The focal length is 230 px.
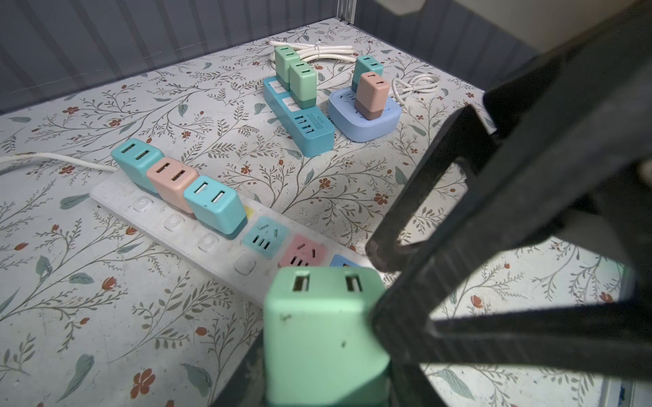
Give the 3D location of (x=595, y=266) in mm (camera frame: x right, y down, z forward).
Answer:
(309, 68, 263)

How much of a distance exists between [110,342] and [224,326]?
91 millimetres

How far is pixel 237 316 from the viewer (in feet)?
0.683

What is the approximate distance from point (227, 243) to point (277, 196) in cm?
8.9

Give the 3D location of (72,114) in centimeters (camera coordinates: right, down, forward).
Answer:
(-37.7, -12.3, 33.9)

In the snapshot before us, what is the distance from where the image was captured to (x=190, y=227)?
0.720 feet

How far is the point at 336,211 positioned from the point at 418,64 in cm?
42.3

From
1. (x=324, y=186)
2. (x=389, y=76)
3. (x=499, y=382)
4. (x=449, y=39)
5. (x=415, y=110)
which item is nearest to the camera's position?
(x=499, y=382)

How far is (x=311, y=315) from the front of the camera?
0.222ft

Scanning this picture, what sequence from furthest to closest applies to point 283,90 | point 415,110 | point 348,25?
point 348,25 → point 415,110 → point 283,90

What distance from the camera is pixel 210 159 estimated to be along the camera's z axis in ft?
1.021

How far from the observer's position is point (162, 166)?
0.202 m

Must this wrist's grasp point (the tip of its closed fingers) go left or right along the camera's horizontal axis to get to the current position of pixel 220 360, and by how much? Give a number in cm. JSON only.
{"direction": "left", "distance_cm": 8.7}

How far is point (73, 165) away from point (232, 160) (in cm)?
19.3

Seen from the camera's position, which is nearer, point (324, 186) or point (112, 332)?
point (112, 332)

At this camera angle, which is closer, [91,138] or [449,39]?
[91,138]

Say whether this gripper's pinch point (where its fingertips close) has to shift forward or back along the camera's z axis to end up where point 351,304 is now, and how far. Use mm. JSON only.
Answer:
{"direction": "back", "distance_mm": 25}

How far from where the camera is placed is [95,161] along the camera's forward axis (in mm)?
294

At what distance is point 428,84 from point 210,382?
1.796 ft

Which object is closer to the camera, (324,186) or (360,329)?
(360,329)

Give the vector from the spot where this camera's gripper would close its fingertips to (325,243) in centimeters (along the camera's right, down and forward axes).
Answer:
(0.0, -1.5, 12.8)

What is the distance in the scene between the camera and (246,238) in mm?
218

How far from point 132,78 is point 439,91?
56.5 centimetres

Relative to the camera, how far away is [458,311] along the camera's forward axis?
22.4 centimetres

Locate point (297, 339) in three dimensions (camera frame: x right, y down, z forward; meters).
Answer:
(-0.009, 0.038, 0.068)

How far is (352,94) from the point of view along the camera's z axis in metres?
0.368

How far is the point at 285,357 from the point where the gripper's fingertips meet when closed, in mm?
29
